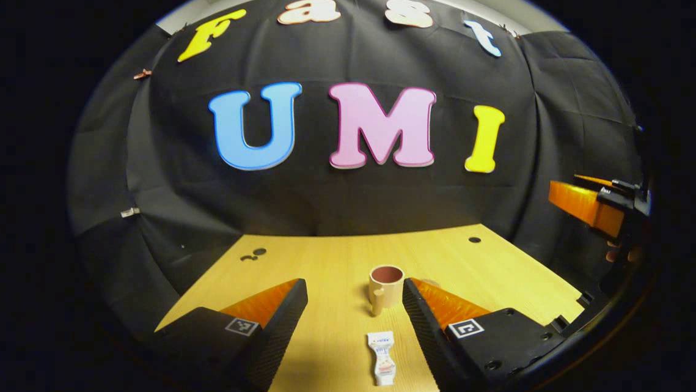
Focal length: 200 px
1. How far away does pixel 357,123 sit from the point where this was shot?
Roughly 0.553 m from the viewpoint.
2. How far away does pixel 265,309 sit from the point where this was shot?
Roughly 0.096 m from the viewpoint.
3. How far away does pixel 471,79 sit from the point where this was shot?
Roughly 0.476 m from the viewpoint.
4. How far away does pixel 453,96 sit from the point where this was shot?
Roughly 0.509 m from the viewpoint.
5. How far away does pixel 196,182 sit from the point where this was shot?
Roughly 0.574 m from the viewpoint.
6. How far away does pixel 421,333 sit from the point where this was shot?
Roughly 0.083 m from the viewpoint.
